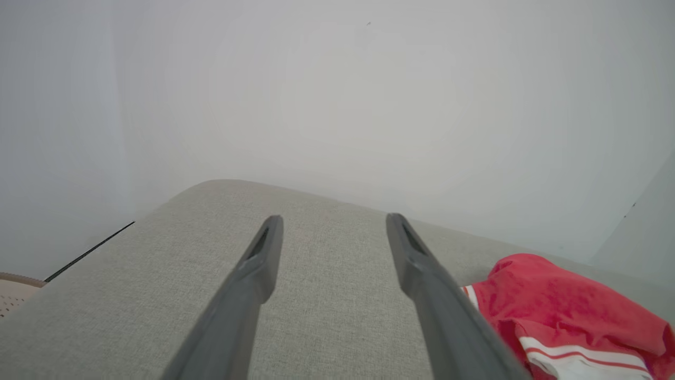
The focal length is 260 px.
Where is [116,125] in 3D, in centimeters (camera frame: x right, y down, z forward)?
(-58.2, -15.3, 67.1)

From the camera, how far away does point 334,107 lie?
59.7 centimetres

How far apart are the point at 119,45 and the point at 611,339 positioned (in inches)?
38.44

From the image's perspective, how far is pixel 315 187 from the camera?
680mm

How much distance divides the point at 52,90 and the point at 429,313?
0.778 meters

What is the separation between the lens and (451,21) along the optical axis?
0.510 meters

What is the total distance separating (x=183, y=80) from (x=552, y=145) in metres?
0.885

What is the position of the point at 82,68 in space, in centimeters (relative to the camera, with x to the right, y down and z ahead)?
(-55.8, -25.2, 54.2)

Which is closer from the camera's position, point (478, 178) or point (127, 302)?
point (127, 302)

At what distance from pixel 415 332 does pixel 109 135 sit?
0.831 metres

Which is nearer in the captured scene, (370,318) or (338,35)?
(370,318)

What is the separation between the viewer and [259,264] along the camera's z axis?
0.258 feet

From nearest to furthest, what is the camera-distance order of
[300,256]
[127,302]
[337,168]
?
[127,302] < [300,256] < [337,168]

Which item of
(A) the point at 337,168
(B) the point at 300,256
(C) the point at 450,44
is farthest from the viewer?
(A) the point at 337,168

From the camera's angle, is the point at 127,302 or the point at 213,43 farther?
the point at 213,43

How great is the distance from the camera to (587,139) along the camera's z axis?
23.09 inches

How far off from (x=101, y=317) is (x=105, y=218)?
67.3 centimetres

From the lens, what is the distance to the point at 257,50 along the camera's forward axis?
1.852 feet

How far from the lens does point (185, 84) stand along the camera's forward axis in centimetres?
61.2

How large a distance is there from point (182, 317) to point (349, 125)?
0.487 m

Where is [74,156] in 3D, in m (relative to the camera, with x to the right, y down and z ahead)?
(-0.619, -0.063, 0.587)

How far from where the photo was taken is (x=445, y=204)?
67.4cm

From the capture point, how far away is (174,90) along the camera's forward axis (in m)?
0.621
